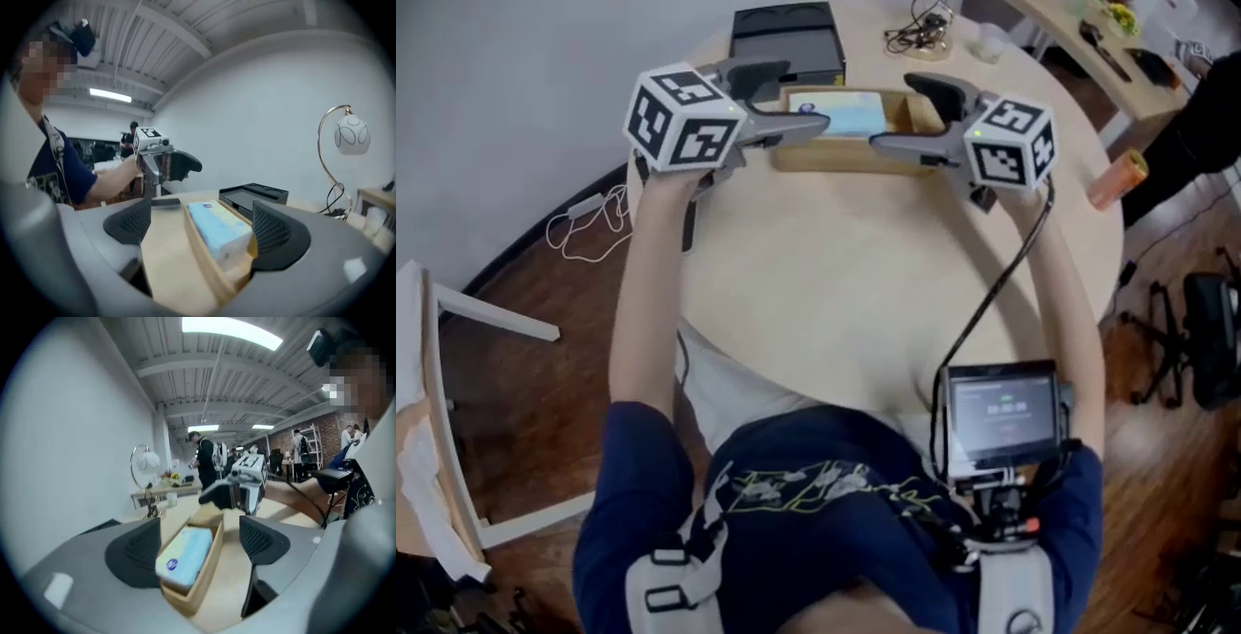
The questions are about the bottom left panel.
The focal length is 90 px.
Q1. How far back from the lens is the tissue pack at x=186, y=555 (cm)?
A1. 14.0 cm

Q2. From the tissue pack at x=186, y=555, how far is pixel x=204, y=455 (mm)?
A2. 1330 mm

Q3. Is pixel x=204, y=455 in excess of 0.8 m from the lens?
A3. Yes

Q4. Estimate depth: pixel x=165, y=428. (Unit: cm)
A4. 246.7 cm

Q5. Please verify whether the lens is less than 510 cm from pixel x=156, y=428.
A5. Yes

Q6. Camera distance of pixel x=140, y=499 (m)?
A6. 1.189 m

